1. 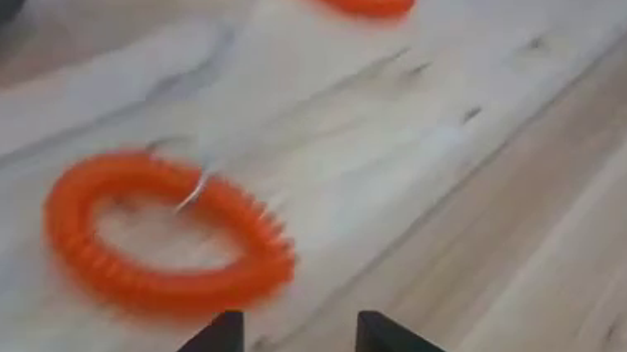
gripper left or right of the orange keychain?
right
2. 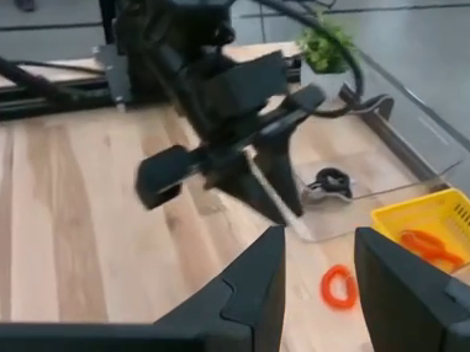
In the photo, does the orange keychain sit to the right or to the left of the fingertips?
right
